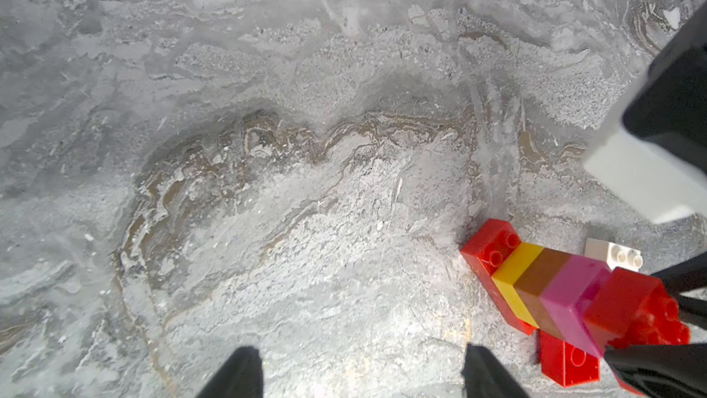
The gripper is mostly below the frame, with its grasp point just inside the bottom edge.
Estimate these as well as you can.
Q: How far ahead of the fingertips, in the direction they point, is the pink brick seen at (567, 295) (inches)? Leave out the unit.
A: 3.0
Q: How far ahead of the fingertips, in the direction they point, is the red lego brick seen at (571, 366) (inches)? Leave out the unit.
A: 3.8
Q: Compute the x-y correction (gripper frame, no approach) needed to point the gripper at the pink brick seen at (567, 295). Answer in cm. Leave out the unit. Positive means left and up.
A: (-10.4, -5.4)
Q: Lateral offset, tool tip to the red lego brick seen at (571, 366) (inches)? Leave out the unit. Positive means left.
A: -5.4
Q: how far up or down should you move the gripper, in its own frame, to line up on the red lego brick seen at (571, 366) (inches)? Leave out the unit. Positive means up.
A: -5.3
